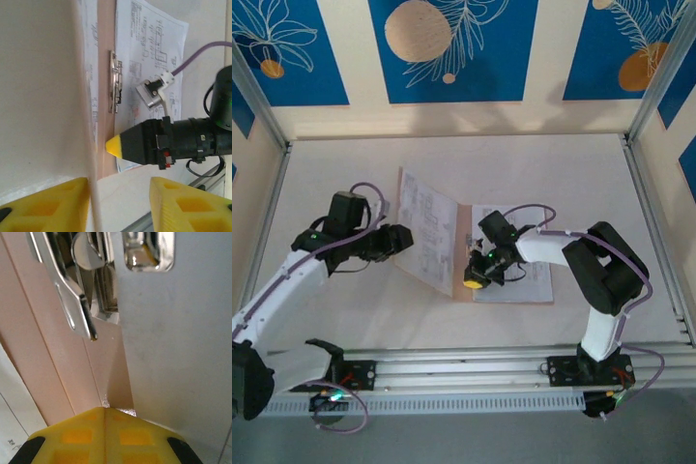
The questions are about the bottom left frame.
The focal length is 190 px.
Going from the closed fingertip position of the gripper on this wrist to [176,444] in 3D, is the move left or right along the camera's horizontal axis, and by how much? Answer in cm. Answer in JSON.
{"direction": "right", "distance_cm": 2.4}

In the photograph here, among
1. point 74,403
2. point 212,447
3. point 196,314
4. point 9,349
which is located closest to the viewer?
point 196,314

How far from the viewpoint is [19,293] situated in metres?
0.07

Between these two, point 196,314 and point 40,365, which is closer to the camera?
point 196,314

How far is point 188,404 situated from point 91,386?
1.86 inches

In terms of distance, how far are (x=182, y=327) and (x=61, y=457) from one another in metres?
0.05

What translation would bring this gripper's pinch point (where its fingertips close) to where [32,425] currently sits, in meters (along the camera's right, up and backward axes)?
(-0.047, -0.015, -0.020)

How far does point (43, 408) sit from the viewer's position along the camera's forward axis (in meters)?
0.11

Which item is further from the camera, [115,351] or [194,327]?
[115,351]

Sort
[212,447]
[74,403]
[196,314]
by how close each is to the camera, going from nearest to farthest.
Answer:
[196,314], [212,447], [74,403]

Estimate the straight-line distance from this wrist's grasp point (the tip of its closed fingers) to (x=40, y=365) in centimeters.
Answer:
4.1

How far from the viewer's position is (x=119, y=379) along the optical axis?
7.7 cm

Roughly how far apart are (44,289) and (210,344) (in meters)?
0.06

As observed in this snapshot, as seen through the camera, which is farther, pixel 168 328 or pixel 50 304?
pixel 50 304

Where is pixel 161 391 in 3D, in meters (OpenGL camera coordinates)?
(0.015, -0.014, -0.062)

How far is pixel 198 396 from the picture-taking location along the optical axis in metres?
0.05

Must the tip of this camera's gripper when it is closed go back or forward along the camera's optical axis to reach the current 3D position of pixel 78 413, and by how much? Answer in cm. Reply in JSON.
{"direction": "forward", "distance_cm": 2.1}

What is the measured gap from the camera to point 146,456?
59mm

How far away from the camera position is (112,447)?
0.190ft

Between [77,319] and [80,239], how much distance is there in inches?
0.78

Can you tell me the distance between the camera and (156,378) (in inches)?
2.34

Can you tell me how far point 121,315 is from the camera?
0.05 m

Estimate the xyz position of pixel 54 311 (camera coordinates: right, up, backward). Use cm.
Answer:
(-2.4, 1.4, -7.3)

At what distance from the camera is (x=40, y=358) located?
9.1cm

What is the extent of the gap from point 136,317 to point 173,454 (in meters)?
0.04

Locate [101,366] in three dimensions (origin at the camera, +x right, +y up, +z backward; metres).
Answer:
(-0.006, -0.008, -0.079)
